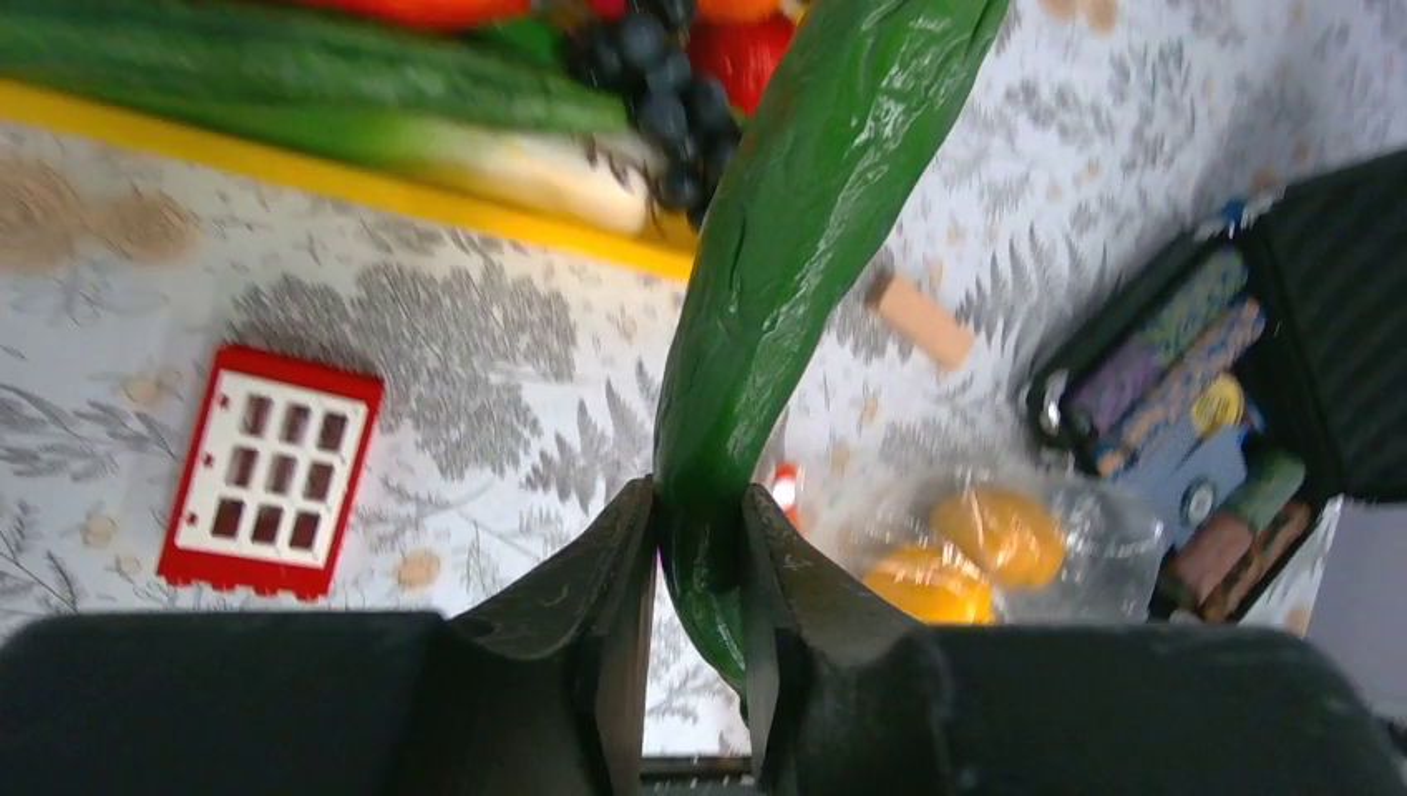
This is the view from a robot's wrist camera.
In a y-up frame laid over the photo, is the y component of the offset vector from the fruit near (999, 526) toward the green pepper near (876, 70) positive or negative?
Answer: positive
If the image is split into two equal columns numbered 0 and 1 from the left, which holds the fruit near (999, 526), column 0 or column 1?
Answer: column 1
If the fruit near (999, 526) gets picked up only if it is not farther from the camera than the green pepper near (876, 70), does the fruit near (999, 526) get picked up?
Answer: no
